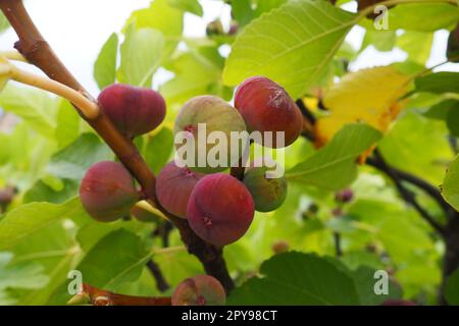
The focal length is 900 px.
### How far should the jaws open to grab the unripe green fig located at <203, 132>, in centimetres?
4.2 centimeters

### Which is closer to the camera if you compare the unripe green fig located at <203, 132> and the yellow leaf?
the unripe green fig

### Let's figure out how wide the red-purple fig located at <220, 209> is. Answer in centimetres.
4.0 centimeters

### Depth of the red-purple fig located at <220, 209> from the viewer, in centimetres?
49.4 centimeters

